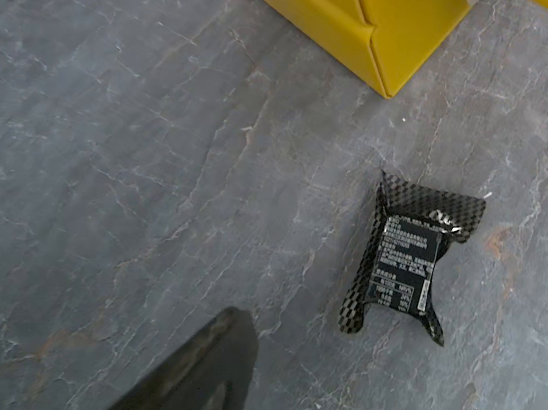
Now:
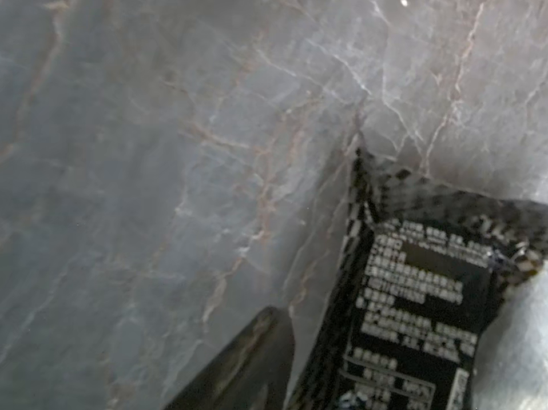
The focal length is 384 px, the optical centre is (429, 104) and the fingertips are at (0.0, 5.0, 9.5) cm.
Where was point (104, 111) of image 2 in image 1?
[264, 174]
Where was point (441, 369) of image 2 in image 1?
[417, 280]
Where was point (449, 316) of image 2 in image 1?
[420, 254]
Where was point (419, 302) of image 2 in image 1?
[407, 247]
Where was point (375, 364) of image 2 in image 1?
[386, 277]
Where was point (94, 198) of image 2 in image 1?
[255, 214]
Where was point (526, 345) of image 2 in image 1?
[467, 286]
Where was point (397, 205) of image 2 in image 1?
[397, 206]
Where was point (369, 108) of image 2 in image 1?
[386, 168]
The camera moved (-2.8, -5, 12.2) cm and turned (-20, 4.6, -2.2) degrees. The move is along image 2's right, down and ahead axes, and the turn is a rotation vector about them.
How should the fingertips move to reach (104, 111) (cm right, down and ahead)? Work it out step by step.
Same point in image 1: (264, 174)
Lens distortion: small
Corrected for the turn = (264, 174) rotated by (20, -4.6, 2.2) degrees = (226, 31)
Shift in x = 226 - 104 = 122 px
Pixels from centre = 226 - 429 = -203 px
Depth = (focal length * move right - pixels from centre * move ahead) / shift = (384 * (-2.8) - (-203) * 12.2) / 122 = (-1075.2 - (-2476.6)) / 122 = 1401.4 / 122 = 11.5 cm
Right of the camera = (x - centre x) * depth / focal length = (104 - 429) * 11.5 / 384 = -9.7 cm
Down from the camera = (y - centre y) * depth / focal length = (111 - 104) * 11.5 / 384 = 0.2 cm
From the fingertips = (right, down, depth) - fingertips = (-9.7, 0.2, 11.5) - (0.0, 5.0, 9.5) = (-9.7, -4.8, 2.0) cm
Is that point where the fingertips would close? no
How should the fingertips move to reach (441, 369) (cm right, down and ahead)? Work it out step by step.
Same point in image 1: (417, 280)
Lens distortion: small
Corrected for the turn = (417, 280) rotated by (20, -4.6, 2.2) degrees = (384, 134)
Shift in y = 134 - 369 = -235 px
Pixels from centre = 134 - 104 = 30 px
Depth = (focal length * move down - pixels from centre * move ahead) / shift = (384 * (-5) - 30 * 12.2) / (-235) = (-1920 - 366) / (-235) = -2286 / (-235) = 9.7 cm
Right of the camera: about 0.3 cm
Down from the camera: about 6.3 cm
From the fingertips = (right, down, depth) - fingertips = (0.3, 6.3, 9.7) - (0.0, 5.0, 9.5) = (0.3, 1.3, 0.2) cm
Is that point where the fingertips would close? maybe
